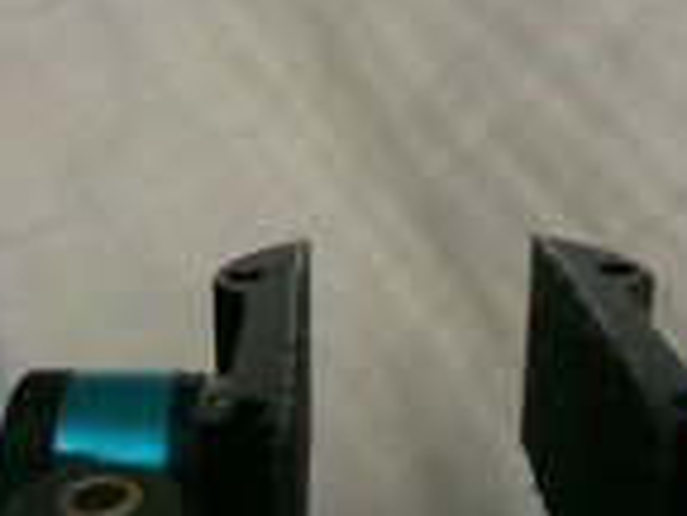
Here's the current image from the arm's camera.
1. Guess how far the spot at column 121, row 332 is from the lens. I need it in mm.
Approx. 151 mm
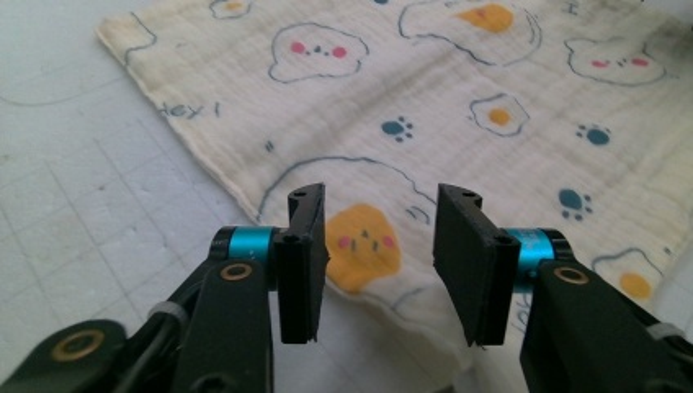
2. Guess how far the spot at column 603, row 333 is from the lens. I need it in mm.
Approx. 53 mm
